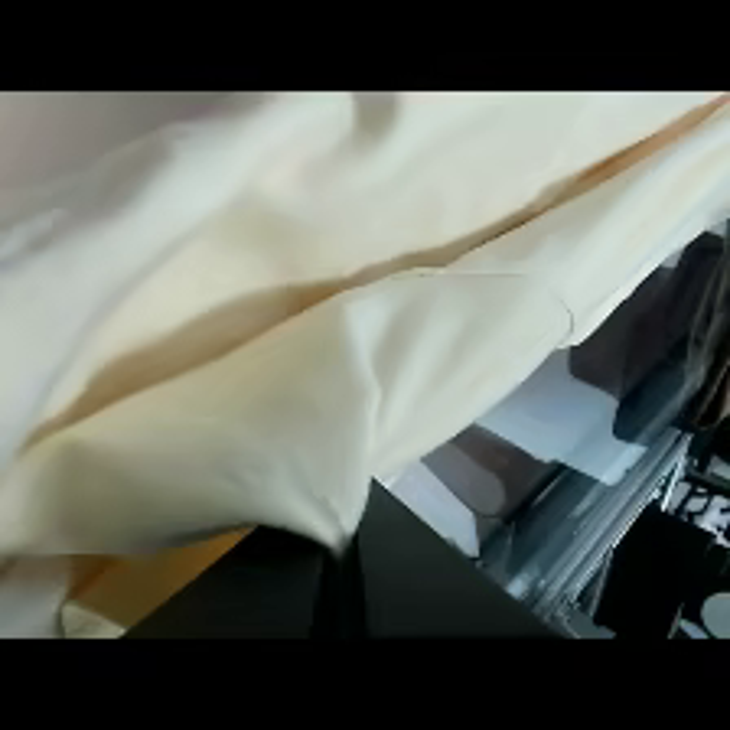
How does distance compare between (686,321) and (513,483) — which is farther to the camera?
(686,321)

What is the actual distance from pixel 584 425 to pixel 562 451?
39 millimetres

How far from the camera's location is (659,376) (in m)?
0.770

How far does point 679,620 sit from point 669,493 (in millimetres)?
227

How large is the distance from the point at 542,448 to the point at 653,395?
0.256m

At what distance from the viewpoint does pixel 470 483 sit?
1.596 ft

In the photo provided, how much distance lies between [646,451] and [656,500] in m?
0.058

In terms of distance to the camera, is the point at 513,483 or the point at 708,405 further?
the point at 708,405

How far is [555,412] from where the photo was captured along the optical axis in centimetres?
56.5

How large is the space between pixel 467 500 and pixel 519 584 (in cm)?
15.3

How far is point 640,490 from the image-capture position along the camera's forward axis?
2.624 feet

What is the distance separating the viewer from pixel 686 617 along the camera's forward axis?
739 mm

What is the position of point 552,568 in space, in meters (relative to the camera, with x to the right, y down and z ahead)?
(0.179, 0.162, 0.662)

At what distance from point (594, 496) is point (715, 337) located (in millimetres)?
291

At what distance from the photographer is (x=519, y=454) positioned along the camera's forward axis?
21.13 inches

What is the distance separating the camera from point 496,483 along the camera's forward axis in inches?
20.66

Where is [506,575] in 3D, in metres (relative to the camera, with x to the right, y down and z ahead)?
(0.125, 0.149, 0.588)

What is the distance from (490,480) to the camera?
0.511 meters

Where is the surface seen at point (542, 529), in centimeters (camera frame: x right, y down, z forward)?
(16.0, 12.1, 62.1)

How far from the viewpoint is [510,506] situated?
565 millimetres
